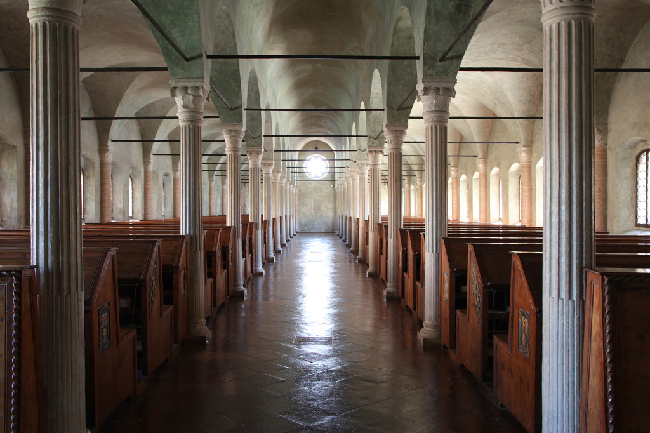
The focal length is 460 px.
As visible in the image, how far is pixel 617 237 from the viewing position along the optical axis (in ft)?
23.1

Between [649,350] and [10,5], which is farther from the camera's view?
[10,5]

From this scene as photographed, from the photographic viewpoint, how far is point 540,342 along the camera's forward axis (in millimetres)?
3379

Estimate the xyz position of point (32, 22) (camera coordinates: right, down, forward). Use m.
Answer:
(-1.98, -1.31, 3.15)

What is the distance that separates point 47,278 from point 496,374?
11.8 ft

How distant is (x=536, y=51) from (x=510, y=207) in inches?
322

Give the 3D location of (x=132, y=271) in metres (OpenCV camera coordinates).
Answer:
(-1.91, 0.54, 4.60)

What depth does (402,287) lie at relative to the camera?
8531mm

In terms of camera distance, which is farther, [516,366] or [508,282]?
[508,282]

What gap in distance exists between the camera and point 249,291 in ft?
32.0

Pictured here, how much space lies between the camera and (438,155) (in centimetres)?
623

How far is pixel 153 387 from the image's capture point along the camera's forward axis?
14.8 ft

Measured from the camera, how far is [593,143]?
302 centimetres

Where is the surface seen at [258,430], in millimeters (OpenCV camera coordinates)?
(-510, 1641, 3572)

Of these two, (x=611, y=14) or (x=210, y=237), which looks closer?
(x=210, y=237)

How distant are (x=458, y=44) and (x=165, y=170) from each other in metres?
22.3

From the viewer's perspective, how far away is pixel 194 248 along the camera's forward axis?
6.26 meters

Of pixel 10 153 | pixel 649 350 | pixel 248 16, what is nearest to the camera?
pixel 649 350

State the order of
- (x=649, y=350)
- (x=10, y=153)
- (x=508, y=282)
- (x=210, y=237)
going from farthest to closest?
(x=10, y=153)
(x=210, y=237)
(x=508, y=282)
(x=649, y=350)

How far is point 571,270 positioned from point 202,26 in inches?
212

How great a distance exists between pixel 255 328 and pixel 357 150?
1090 cm

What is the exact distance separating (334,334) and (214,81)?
595 centimetres

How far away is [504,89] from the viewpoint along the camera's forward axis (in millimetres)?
15906
